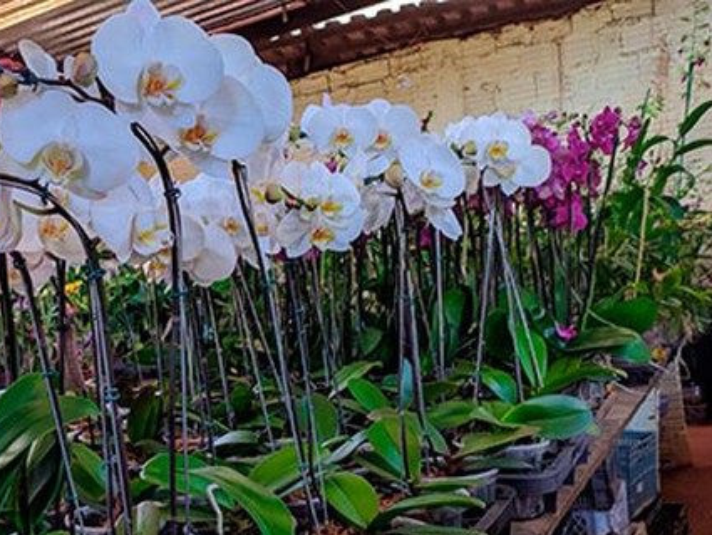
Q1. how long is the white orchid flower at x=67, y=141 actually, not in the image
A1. It's 11.4 cm long.

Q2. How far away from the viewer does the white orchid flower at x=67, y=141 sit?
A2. Somewhere near 104.0 cm.

